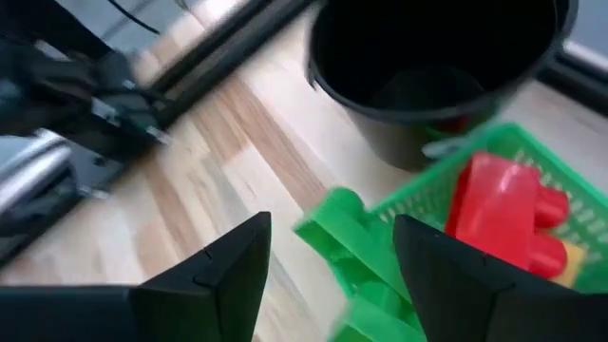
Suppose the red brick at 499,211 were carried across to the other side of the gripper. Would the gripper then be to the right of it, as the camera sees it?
yes
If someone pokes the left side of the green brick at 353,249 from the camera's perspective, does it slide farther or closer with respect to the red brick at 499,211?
closer
